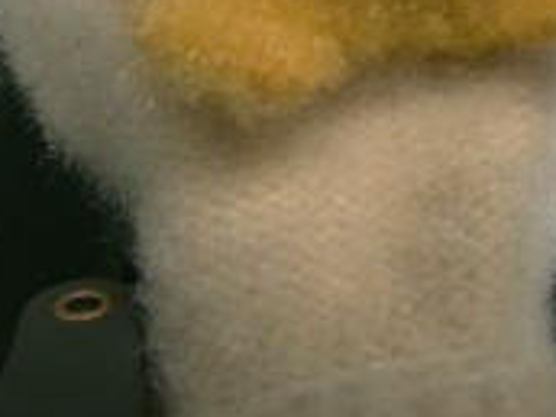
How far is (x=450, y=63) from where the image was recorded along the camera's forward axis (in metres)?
0.071

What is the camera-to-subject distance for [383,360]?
0.219 ft

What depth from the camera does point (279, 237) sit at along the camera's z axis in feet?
0.224

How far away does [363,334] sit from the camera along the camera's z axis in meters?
0.067

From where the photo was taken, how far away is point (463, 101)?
7.0 centimetres

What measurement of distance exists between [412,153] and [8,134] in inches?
7.49

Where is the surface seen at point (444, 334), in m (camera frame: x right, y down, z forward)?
(0.016, 0.012, 0.068)

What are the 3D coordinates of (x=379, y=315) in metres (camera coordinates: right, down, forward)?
(0.010, 0.010, 0.068)

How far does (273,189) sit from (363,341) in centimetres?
1.7

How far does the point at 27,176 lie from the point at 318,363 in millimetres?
178

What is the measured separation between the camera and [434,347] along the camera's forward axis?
0.067 meters

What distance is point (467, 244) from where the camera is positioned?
0.226ft

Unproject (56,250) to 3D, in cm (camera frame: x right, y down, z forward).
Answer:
(-6.7, 1.3, 21.3)

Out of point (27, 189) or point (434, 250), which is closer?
point (434, 250)

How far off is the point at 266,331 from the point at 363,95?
0.025m

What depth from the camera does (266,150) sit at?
0.228 feet

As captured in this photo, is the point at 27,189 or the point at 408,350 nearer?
the point at 408,350

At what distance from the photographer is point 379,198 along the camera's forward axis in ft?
0.225
